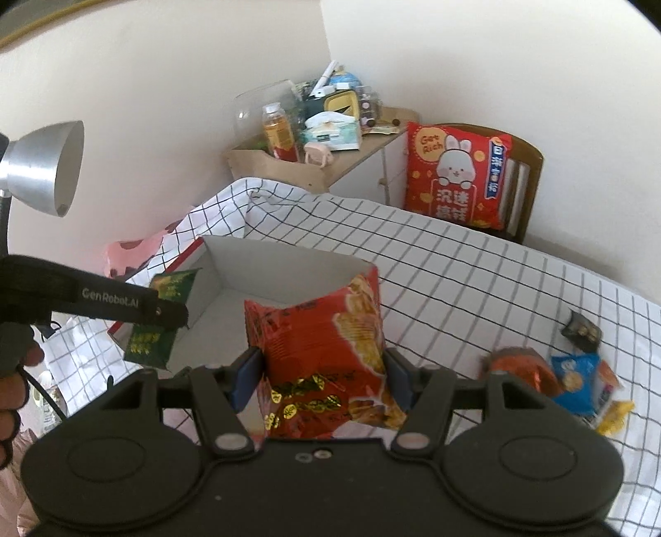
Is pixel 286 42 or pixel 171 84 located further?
pixel 286 42

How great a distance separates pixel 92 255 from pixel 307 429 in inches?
28.87

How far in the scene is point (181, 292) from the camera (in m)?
0.220

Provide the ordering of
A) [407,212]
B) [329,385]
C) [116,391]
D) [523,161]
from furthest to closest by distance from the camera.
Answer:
[523,161], [407,212], [329,385], [116,391]

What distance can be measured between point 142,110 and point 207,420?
786mm

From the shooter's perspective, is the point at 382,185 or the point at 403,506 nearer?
the point at 403,506

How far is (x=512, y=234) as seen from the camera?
0.959 metres

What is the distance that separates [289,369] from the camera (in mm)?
121

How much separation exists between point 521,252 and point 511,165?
1.890 ft

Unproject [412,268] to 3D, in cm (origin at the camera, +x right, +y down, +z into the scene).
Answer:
(13.6, -2.1, 46.5)

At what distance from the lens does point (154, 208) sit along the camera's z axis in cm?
68.7

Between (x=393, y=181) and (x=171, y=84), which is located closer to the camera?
(x=171, y=84)

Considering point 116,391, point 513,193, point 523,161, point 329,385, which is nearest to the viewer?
point 116,391

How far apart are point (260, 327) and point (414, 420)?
9.1 centimetres

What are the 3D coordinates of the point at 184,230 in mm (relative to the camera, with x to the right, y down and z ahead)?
(-313, -115, 629)

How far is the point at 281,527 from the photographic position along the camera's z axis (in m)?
0.036

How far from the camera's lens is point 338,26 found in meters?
0.867

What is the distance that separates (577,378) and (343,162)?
69.5cm

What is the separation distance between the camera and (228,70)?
69.3cm

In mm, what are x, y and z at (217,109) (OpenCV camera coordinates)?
(-301, -481, 723)

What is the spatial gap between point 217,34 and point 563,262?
3.240 ft

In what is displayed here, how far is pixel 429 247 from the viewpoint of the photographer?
0.493 m

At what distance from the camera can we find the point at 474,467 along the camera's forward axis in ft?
0.147
